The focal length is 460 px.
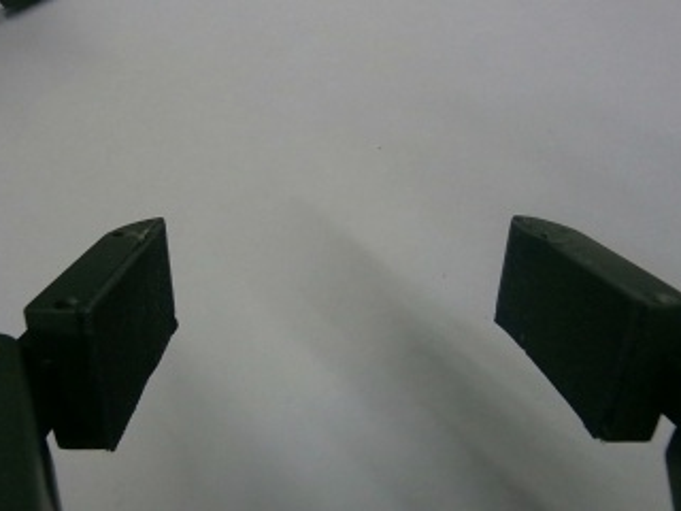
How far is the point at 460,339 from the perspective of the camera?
14.4 cm

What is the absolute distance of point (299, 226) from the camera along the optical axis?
0.172 meters

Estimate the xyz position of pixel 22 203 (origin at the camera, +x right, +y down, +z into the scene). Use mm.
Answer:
(-147, -24, 202)

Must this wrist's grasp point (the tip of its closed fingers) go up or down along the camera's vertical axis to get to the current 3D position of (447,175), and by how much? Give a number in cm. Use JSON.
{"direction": "up", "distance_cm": 3.5}

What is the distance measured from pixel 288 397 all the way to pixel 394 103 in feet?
0.401

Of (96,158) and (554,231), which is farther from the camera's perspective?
(96,158)

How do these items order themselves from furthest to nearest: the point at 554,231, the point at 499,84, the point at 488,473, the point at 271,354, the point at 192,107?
1. the point at 192,107
2. the point at 499,84
3. the point at 271,354
4. the point at 488,473
5. the point at 554,231

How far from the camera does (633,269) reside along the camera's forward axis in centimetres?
8.2

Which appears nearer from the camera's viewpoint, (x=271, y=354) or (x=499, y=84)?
(x=271, y=354)

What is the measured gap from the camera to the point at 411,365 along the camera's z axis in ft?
0.468

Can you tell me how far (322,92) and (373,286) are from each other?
0.308 feet

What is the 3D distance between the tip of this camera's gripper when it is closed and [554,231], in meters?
0.047

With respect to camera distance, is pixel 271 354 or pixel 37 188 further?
pixel 37 188

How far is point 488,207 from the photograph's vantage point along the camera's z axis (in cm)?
16.3

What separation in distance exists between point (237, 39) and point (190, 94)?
3.9cm

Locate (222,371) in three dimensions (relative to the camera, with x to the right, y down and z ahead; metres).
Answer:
(-0.039, 0.039, 0.151)

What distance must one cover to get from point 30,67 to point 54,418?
259 mm

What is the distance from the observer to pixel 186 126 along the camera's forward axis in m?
0.205

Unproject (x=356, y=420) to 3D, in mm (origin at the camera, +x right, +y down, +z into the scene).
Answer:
(4, 49, 138)

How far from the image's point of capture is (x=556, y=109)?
17.6 centimetres

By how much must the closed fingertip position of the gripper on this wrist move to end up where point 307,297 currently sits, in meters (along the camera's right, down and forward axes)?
(-0.011, 0.008, 0.046)

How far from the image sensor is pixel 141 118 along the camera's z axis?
21.3 centimetres

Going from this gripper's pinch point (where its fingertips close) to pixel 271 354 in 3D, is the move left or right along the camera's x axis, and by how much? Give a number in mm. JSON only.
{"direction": "left", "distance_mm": 23}

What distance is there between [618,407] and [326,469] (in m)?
0.082

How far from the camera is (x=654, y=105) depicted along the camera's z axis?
0.558 feet

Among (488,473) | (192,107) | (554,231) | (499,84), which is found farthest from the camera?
(192,107)

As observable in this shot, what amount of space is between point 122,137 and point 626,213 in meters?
0.205
